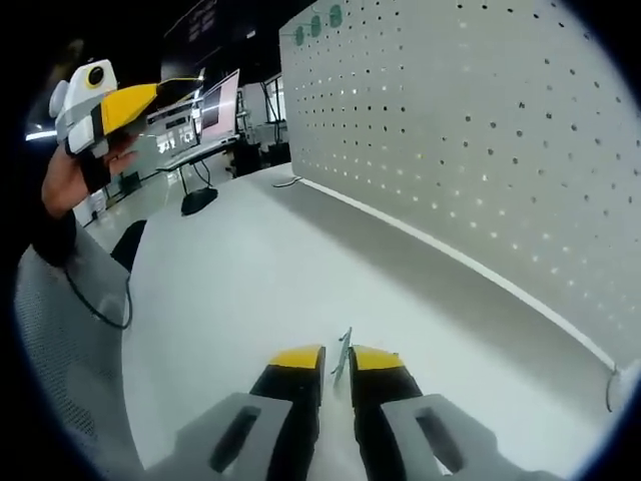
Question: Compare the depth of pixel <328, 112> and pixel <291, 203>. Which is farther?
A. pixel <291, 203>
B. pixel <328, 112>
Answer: A

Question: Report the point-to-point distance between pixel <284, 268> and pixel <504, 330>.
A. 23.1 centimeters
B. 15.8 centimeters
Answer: A

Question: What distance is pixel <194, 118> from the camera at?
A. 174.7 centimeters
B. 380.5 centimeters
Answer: B

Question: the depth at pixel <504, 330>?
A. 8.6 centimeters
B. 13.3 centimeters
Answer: B

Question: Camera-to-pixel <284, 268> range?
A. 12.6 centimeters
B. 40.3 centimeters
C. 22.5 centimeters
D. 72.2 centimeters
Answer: C

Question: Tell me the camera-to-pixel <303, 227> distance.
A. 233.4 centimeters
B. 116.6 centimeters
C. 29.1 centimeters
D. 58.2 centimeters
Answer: C

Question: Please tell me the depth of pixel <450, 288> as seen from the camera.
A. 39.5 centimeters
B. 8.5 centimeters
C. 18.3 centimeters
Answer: C

